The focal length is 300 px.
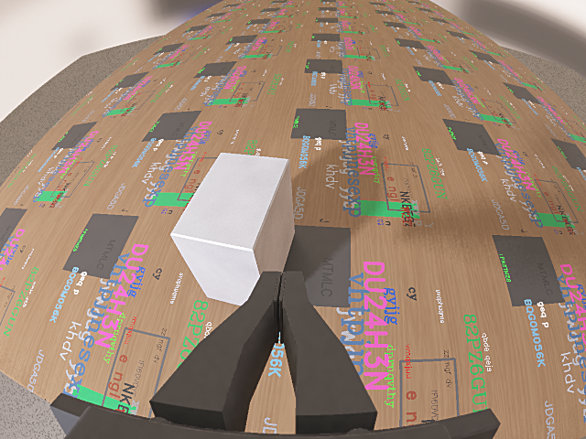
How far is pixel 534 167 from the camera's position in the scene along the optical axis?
29.7 centimetres

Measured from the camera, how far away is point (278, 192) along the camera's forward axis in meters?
0.178

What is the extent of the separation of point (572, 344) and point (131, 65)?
2.955ft

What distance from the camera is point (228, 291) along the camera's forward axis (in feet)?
0.636

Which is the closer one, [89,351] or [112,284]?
[89,351]

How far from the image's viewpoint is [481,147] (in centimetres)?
32.2

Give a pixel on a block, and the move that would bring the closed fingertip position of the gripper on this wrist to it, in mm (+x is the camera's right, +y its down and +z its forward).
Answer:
[237, 225], offset (-25, -27, 29)

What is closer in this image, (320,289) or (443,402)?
(443,402)

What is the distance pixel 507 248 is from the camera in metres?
0.226

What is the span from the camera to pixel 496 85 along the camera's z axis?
456 millimetres

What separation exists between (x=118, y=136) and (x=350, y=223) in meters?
0.344

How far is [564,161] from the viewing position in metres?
0.307

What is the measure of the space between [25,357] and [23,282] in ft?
0.284

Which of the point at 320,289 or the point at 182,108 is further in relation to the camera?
the point at 182,108

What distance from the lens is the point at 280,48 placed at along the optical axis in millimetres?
566

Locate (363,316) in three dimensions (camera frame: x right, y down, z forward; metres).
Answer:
(0.049, 0.067, 0.200)

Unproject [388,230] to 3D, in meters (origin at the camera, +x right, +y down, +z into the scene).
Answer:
(0.080, 0.010, 0.247)

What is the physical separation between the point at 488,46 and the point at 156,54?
35.82 inches
